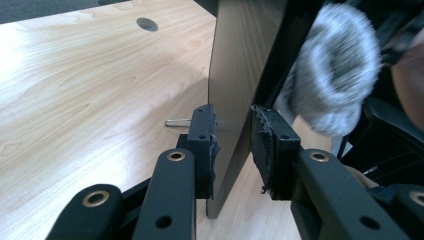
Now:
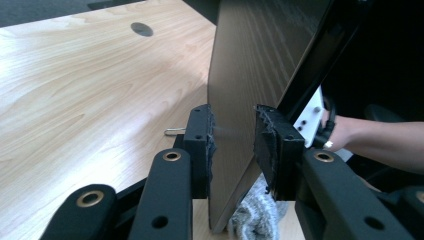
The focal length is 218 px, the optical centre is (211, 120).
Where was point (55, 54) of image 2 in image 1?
[64, 47]
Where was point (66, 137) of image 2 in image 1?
[72, 124]
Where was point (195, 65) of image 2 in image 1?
[198, 59]
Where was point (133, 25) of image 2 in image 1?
[139, 20]
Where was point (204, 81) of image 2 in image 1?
[206, 75]
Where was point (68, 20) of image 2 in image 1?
[77, 15]
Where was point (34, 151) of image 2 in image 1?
[42, 136]
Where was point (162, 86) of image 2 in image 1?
[165, 79]
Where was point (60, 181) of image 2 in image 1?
[65, 164]
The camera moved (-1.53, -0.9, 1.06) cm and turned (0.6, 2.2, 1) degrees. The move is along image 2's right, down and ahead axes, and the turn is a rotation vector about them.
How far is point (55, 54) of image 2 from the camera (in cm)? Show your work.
In image 1: (64, 47)
Lens distortion: small
With the camera's turn undone = (64, 47) rotated by (-0.6, -2.2, -1) degrees = (51, 50)
Parallax in x = 51 - 55 = -4 px, too small to triangulate
Estimated depth ≈ 33.6 cm
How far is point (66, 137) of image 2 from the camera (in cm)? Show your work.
In image 1: (72, 124)
Lens distortion: small
With the camera's turn undone = (72, 124) rotated by (-0.6, -2.2, -1) degrees = (60, 129)
Parallax in y = 129 - 137 = -8 px, too small to triangulate
Estimated depth ≈ 26.9 cm
